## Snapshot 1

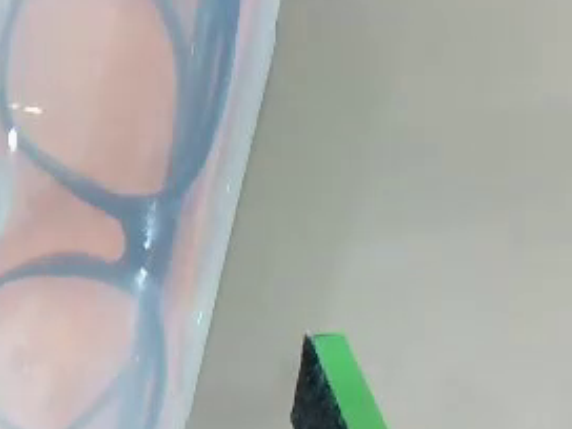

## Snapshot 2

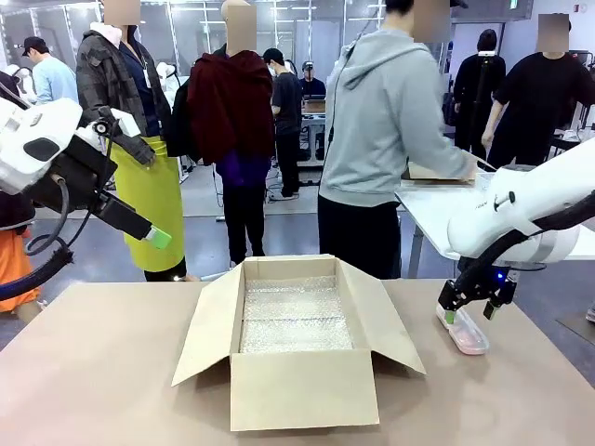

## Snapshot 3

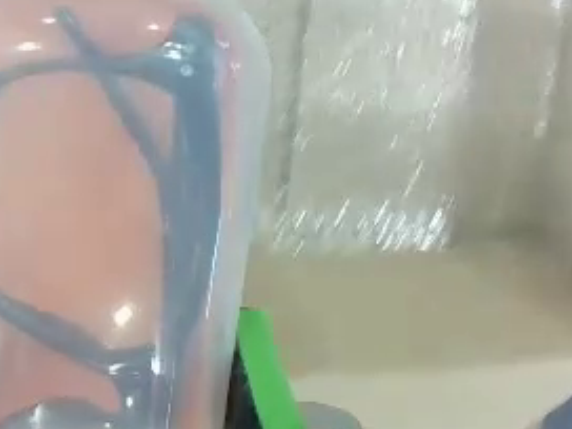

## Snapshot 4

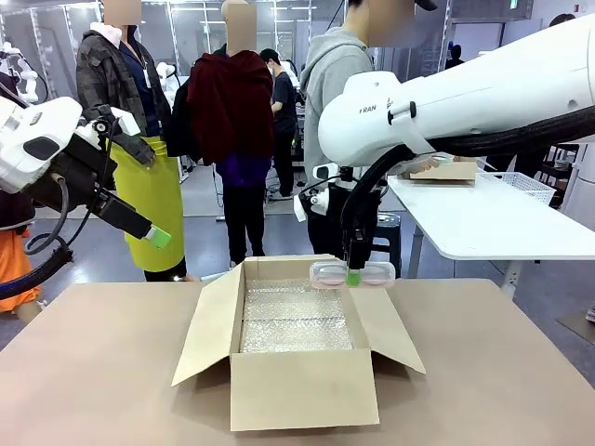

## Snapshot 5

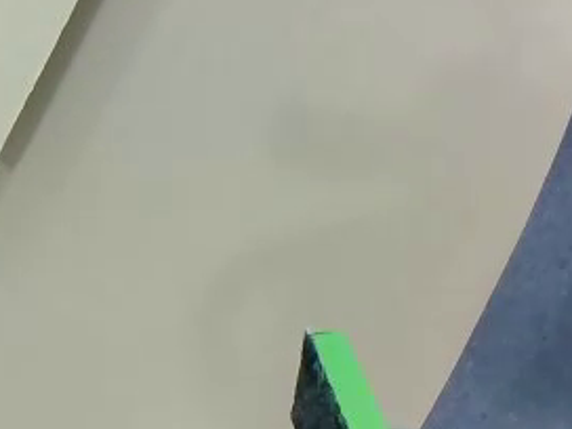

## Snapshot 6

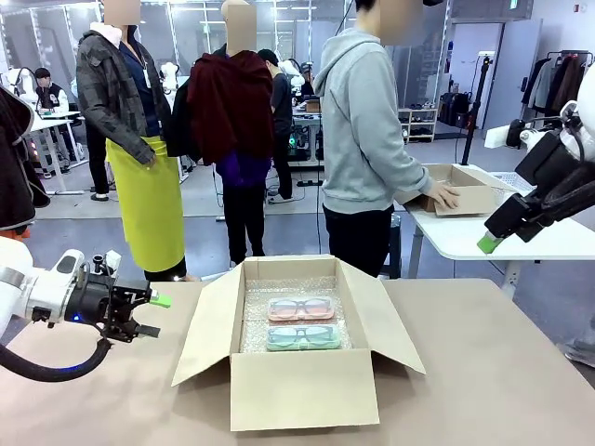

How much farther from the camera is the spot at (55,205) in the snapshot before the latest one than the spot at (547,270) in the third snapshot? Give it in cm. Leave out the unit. 10.5
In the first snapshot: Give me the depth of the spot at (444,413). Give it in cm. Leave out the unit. 23.8
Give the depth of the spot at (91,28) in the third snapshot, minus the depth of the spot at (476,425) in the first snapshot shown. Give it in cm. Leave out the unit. -13.4
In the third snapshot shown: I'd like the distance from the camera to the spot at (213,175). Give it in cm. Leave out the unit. 12.1
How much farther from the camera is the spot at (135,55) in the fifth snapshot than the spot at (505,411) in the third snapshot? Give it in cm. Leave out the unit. 12.8
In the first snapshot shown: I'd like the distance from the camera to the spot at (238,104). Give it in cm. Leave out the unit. 18.4
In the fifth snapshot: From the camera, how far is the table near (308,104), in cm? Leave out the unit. 46.5
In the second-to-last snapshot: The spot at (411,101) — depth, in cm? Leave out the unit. 48.2
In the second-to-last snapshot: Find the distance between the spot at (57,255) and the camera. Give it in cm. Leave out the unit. 43.4
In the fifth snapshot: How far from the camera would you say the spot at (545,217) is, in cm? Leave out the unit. 153.0
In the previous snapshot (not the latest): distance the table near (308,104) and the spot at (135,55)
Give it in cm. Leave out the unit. 10.9
